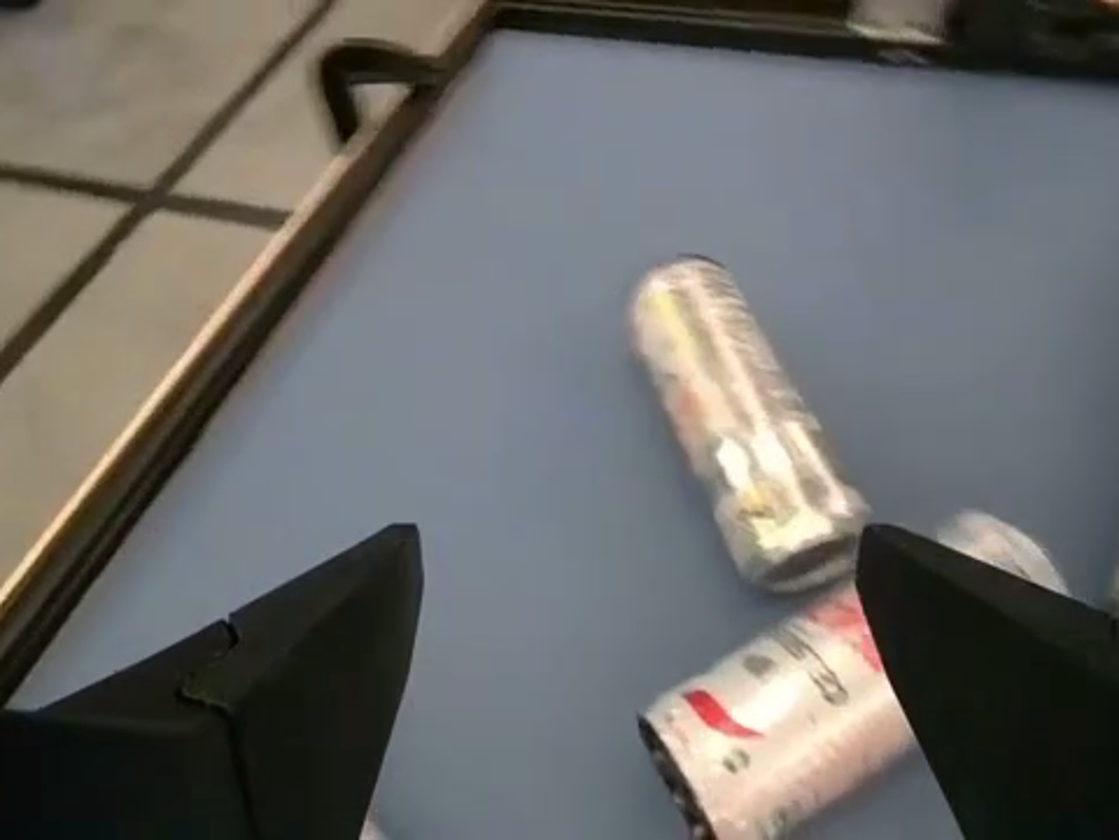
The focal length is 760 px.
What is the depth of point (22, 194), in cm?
211.2
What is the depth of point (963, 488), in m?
0.349
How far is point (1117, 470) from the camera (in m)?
0.345
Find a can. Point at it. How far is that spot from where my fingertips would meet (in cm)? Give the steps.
Where the fingertips would meet: at (641, 556), depth ≈ 11.0 cm
Can: at (789, 509), depth ≈ 29.4 cm
Ahead = object depth − fingertip depth = 29.4 − 11.0 = 18.4 cm
Right of the fingertips ≈ 7.4 cm
Down from the fingertips ≈ 1.4 cm
Straight-line distance = √(ahead² + right² + down²) = √(18.4² + 7.4² + 1.4²) = 19.9 cm
